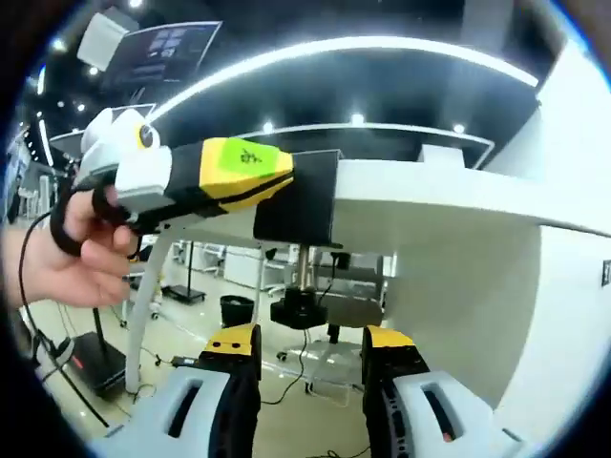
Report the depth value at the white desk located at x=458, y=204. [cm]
8.6
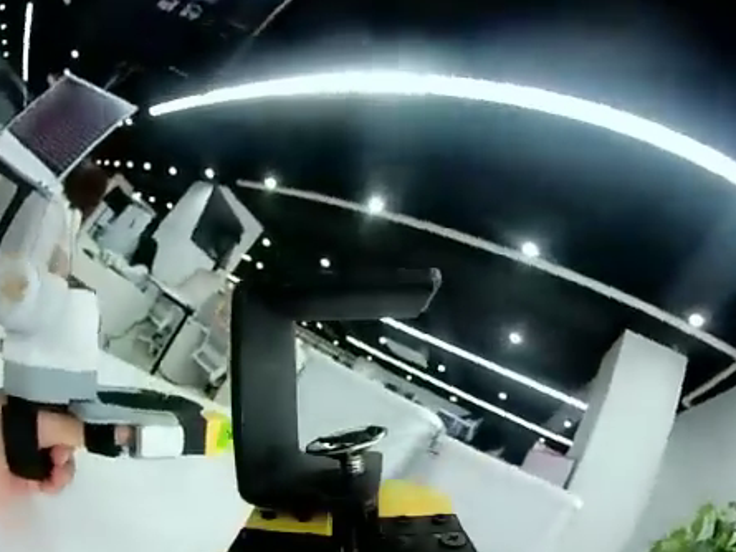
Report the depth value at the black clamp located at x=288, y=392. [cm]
9.6
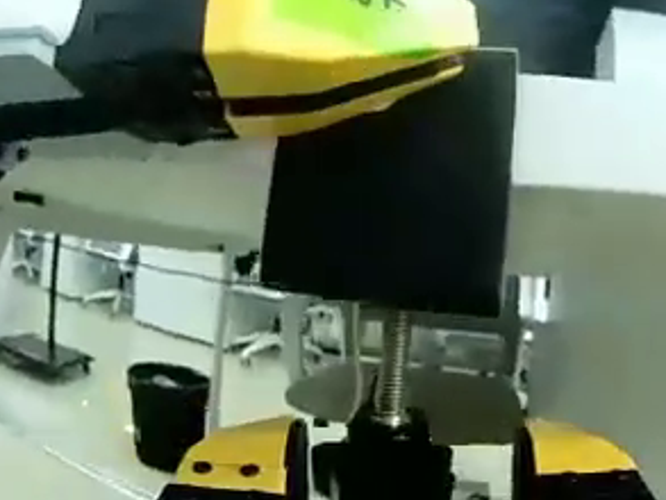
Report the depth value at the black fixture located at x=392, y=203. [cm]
9.1
